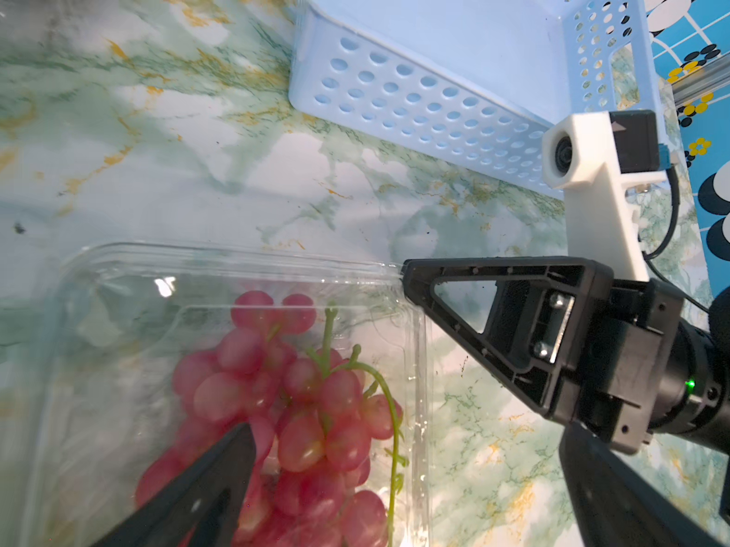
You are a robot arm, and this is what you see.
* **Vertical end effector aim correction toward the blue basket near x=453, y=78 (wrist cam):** up
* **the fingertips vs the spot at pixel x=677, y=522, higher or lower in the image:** higher
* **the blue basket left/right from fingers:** 27 mm to the right
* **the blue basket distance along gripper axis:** 121 mm
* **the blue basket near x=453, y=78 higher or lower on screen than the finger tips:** higher
